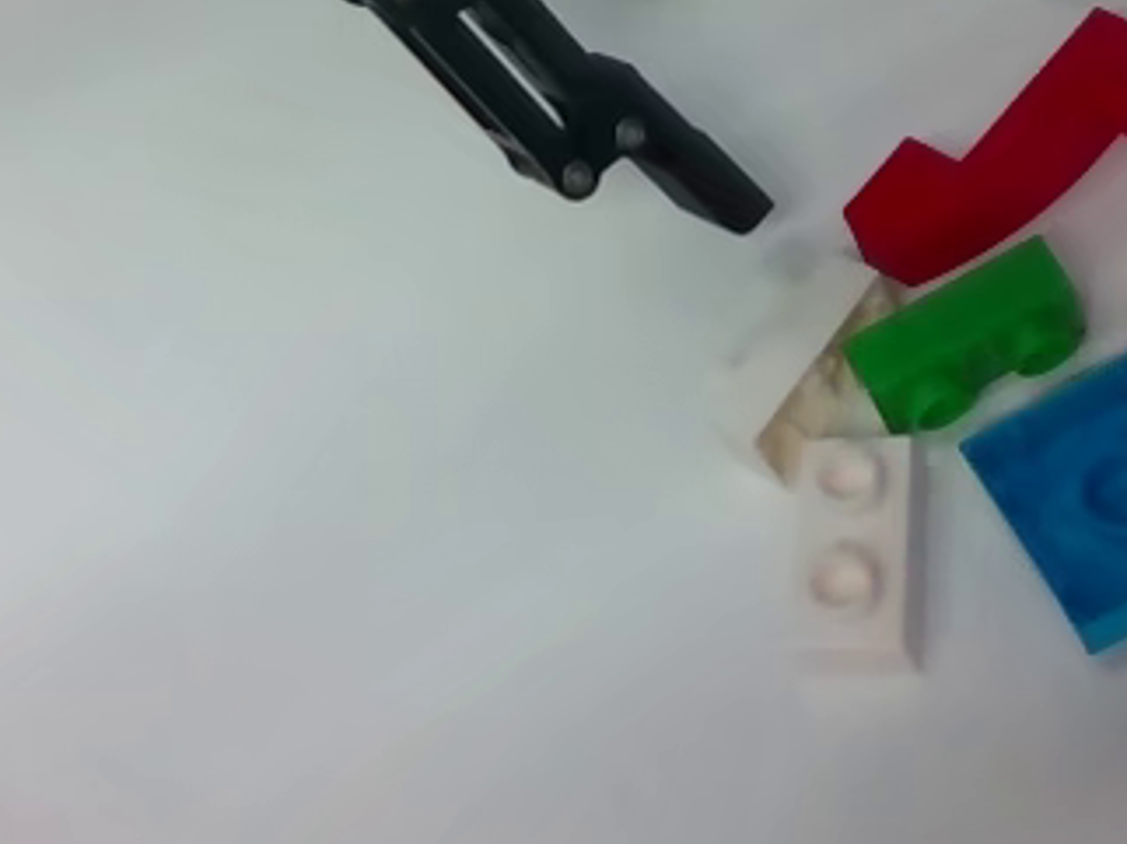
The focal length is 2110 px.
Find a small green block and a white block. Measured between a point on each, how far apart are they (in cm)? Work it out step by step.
Small green block: at (1009, 320), depth ≈ 29.6 cm
White block: at (852, 485), depth ≈ 30.1 cm
Offset across the image ≈ 3.1 cm
Depth offset = 30.1 − 29.6 = 0.5 cm
Straight-line distance = √(offset across the image² + depth offset²) = √(3.1² + 0.5²) = 3.1 cm
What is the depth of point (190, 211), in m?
0.39
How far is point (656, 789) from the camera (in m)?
0.29
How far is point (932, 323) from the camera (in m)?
0.30
